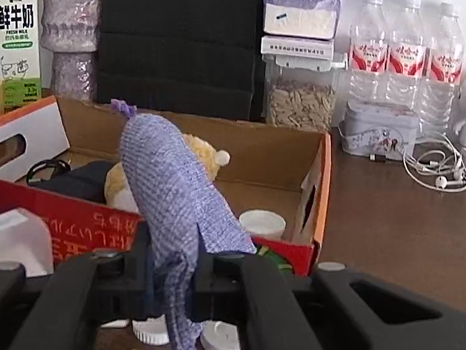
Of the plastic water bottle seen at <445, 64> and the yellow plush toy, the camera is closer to the yellow plush toy.
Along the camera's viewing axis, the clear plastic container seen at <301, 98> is 0.622 m out.
